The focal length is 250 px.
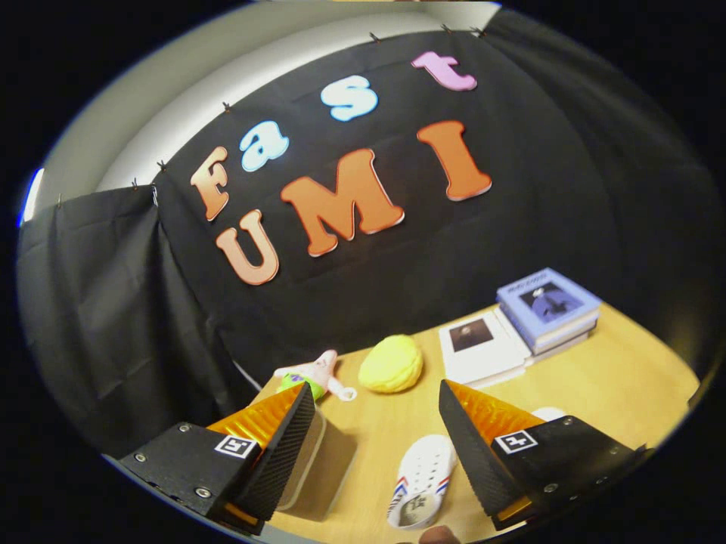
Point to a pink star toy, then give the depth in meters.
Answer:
[318,373], 0.602 meters

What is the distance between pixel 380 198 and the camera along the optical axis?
29.59 inches

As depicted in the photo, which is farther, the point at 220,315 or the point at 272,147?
the point at 220,315

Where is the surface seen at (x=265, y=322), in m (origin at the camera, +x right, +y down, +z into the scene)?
(-0.425, 0.246, 1.002)

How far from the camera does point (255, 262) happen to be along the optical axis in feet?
3.03

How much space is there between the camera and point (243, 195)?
859 millimetres

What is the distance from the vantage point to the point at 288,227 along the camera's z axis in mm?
849

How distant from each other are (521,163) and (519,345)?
64.4 cm

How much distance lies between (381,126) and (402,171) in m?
0.20

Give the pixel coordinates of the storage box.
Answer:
[316, 468]

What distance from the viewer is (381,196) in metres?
0.75

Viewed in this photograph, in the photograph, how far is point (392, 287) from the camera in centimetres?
82.4

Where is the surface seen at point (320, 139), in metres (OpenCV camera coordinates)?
(-0.153, -0.526, 0.734)

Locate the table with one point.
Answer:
(588, 385)

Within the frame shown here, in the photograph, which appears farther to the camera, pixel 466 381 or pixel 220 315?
pixel 220 315

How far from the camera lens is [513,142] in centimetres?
59.6

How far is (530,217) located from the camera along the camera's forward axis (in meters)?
0.65

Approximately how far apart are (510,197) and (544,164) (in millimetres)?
212

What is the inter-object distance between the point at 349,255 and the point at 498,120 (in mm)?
758

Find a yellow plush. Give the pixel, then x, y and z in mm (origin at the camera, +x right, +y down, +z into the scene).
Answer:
[391, 364], at (58, 224, 487)

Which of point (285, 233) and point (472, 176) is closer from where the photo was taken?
point (472, 176)

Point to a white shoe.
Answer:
[423, 478]
